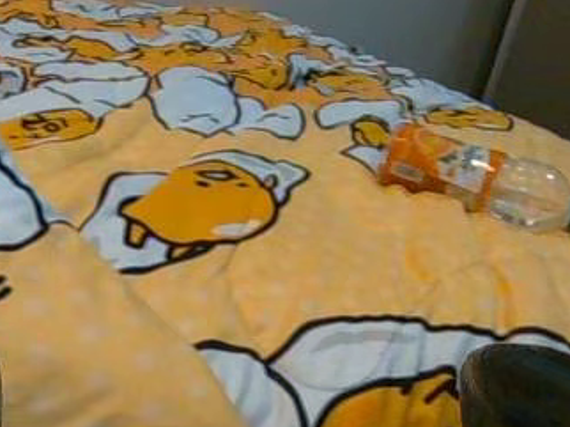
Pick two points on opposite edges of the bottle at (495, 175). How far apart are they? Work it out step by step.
Actual span ≈ 5.1 cm
Endpoints: (485, 210), (503, 153)
Apparent span = √((503 − 485)² + (210 − 153)²) = 60 px
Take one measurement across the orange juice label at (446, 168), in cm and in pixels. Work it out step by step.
Actual span ≈ 9.0 cm
Endpoints: (387, 150), (490, 182)
Apparent span = √((490 − 387)² + (182 − 150)²) = 108 px
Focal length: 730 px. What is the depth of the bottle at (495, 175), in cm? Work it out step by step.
Distance = focal length × actual span / apparent span = 730 × 5.1 / 60 = 62.0 cm
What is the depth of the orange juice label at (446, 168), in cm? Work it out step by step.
Distance = focal length × actual span / apparent span = 730 × 9.0 / 108 = 60.8 cm
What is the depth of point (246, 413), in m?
0.419
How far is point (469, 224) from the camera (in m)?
0.591
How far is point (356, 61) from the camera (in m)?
1.118
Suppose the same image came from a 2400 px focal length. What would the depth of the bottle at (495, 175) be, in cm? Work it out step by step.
Distance = focal length × actual span / apparent span = 2400 × 5.1 / 60 = 204.0 cm
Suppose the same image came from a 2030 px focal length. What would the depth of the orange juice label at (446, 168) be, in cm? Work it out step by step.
Distance = focal length × actual span / apparent span = 2030 × 9.0 / 108 = 169.2 cm
